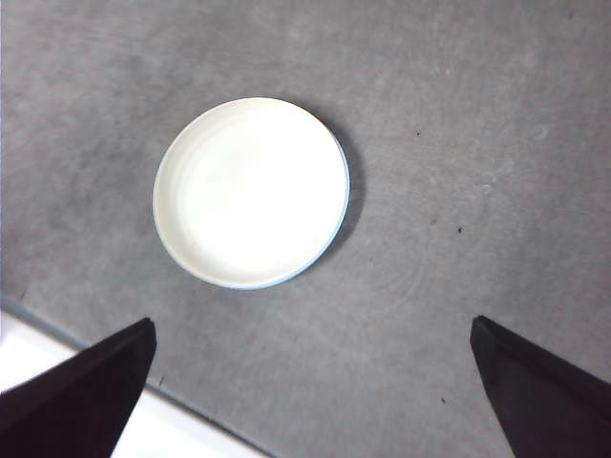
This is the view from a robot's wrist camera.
(1) What's the depth of the point at (225, 290) in this frame?
Solution: 45cm.
(2) From where the camera is, is the point at (182, 264) the more distant one compared to the point at (171, 89)?
Solution: No.
(3) How far does the point at (248, 207) sit from the point at (182, 264)?
Solution: 9cm.
